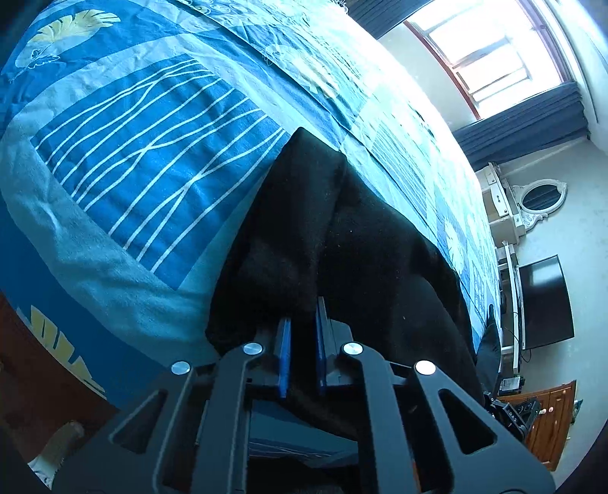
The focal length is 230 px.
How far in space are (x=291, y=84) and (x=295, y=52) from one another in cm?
11.1

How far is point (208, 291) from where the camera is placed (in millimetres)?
115

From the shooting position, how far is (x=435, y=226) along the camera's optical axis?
35.5 centimetres

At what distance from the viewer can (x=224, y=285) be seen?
0.372 ft

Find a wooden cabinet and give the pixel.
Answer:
[547,425]

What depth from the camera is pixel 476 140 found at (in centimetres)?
220.7

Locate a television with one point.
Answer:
(543,304)

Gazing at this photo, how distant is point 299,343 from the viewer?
114 millimetres

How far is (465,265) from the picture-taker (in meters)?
0.447

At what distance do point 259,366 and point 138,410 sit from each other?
4.5 cm

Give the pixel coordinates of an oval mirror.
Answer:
[539, 198]

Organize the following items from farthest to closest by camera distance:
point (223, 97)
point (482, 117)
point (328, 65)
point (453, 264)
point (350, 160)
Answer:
point (482, 117) → point (453, 264) → point (328, 65) → point (350, 160) → point (223, 97)

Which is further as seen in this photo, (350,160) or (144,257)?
(350,160)

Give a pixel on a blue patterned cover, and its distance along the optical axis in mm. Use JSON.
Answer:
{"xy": [151, 160], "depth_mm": 111}

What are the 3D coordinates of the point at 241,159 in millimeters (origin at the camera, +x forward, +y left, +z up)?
(153, 43, 60)

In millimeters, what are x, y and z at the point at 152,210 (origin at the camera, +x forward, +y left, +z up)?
(105, 81, 18)

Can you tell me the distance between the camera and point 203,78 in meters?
0.149

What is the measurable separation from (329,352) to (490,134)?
3.449m

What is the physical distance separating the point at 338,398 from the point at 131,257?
0.364 feet

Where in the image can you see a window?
(494, 57)

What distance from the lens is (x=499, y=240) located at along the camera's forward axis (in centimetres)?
189.7

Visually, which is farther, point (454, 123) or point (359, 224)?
point (454, 123)
